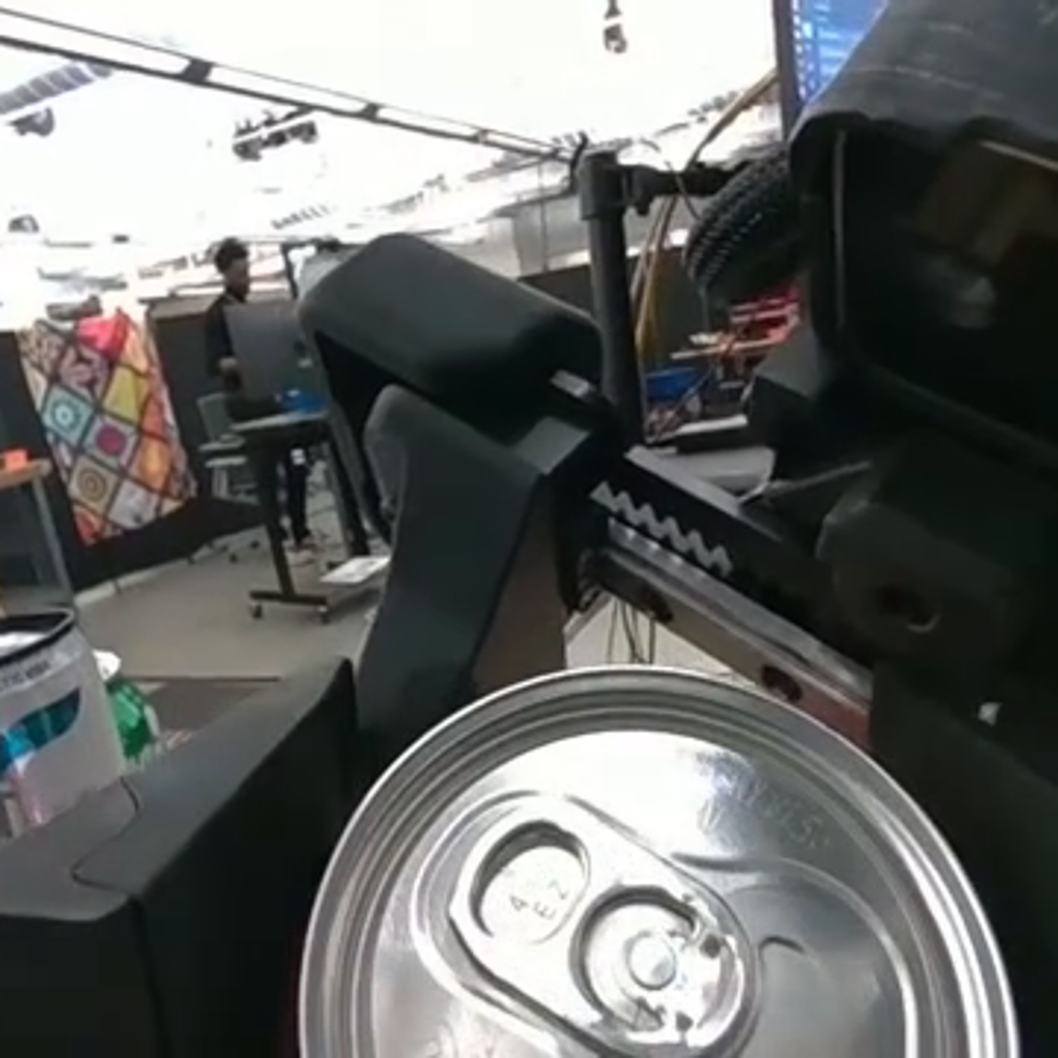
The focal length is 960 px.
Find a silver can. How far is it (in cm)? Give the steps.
Location: (642, 877)
Edges: (333, 862), (956, 862)
Size in the image = 956 − 333 = 623 px
Physical size ≈ 5.2 cm
Distance from the camera = focal length × physical size / size in the image = 960 × 5.2 / 623 = 8.0 cm
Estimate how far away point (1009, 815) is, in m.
0.078
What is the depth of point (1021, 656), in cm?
10.1
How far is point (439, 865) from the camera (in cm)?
8.1
